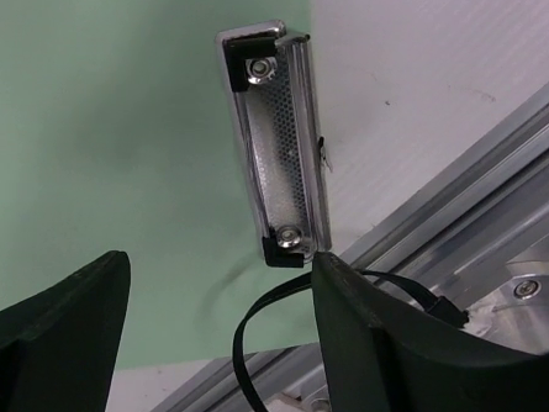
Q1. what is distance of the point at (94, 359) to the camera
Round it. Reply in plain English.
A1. Measured from the camera, the point at (94, 359) is 11cm away.

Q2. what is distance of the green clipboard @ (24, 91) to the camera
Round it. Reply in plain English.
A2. Measured from the camera, the green clipboard @ (24, 91) is 16cm away.

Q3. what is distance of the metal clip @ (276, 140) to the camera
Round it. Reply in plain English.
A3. Measured from the camera, the metal clip @ (276, 140) is 17cm away.

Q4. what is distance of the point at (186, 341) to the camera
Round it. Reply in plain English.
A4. Measured from the camera, the point at (186, 341) is 24cm away.

